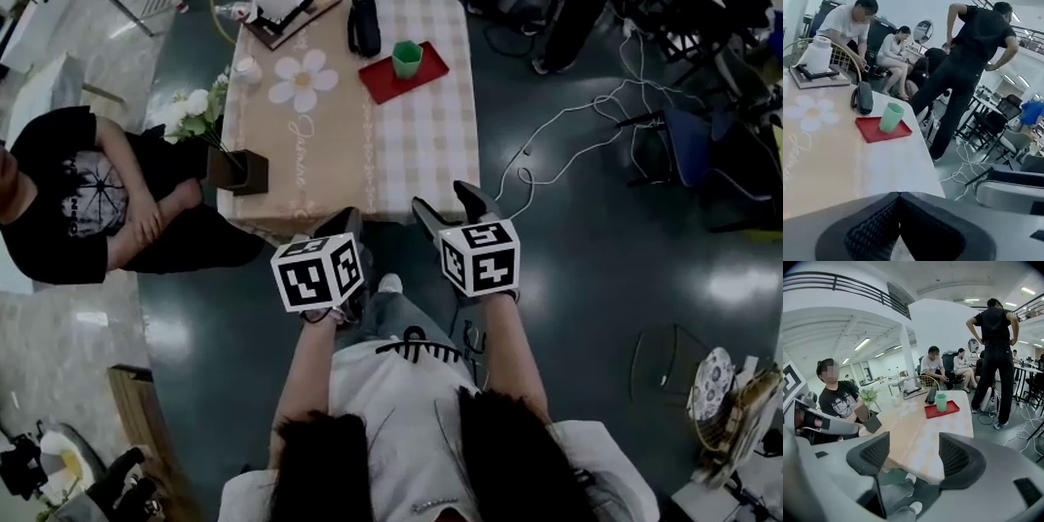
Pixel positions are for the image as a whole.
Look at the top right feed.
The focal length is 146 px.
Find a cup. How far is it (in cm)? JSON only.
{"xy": [891, 117], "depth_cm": 46.9}
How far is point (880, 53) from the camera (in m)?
2.199
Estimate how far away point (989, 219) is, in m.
0.061
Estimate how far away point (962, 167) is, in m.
1.711
